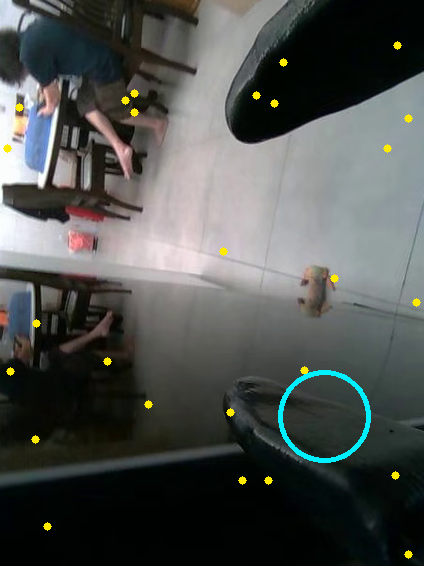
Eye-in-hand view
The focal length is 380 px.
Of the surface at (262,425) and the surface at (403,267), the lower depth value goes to the surface at (262,425).
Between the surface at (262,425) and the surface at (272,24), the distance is 8 cm.
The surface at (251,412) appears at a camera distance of 8 cm.
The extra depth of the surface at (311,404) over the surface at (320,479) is 2 cm.
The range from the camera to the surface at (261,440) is 7 cm.
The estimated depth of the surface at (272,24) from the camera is 7 cm.
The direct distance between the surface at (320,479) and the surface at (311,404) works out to 2 cm.
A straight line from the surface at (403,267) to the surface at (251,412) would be 97 cm long.
